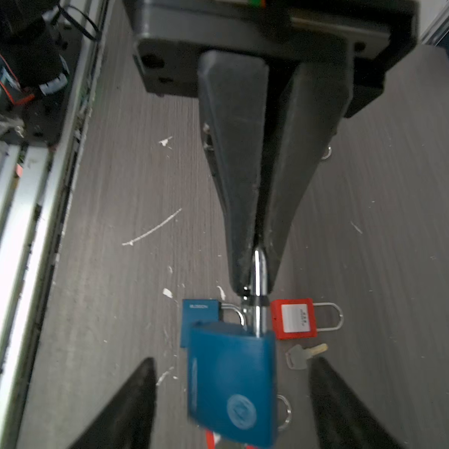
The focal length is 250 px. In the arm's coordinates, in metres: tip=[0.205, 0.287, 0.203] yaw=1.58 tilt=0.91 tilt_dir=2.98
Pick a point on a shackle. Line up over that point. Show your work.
Shackle: at (260, 270)
Spot straight below the gripper: (233, 369)
Error right in the image: about 0.008 m
Error up in the image: about 0.032 m
Image right, in the arm's axes = (cos(yaw), sin(yaw)) = (cos(1.58), sin(1.58)) = (-0.009, 1.000)
Image up, in the arm's axes = (-sin(yaw), cos(yaw)) = (-1.000, -0.009)
Move = error right * image right + error up * image up = 0.008 * (-0.009, 1.000) + 0.032 * (-1.000, -0.009) = (-0.032, 0.008) m
Goal = tip + move = (0.205, 0.287) + (-0.032, 0.008) = (0.173, 0.295) m
Length of the move = sqrt((-0.032)^2 + 0.008^2) = 0.033 m
Lined up before moving (within 0.02 m)? 0.033 >= 0.02, so no
